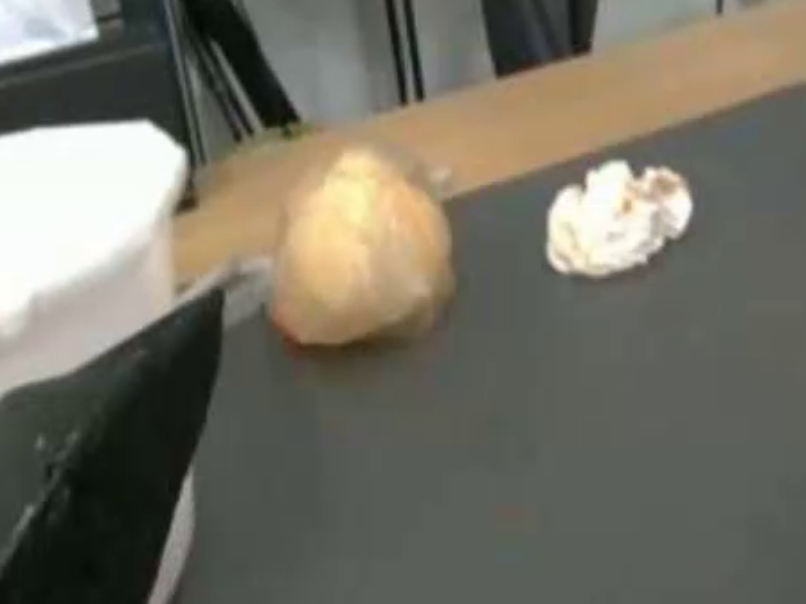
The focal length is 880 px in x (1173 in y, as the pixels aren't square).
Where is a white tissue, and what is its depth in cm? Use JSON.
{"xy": [610, 223], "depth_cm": 38.6}
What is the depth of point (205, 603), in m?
0.254
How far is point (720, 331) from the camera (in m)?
0.331
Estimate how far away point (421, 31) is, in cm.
317.8
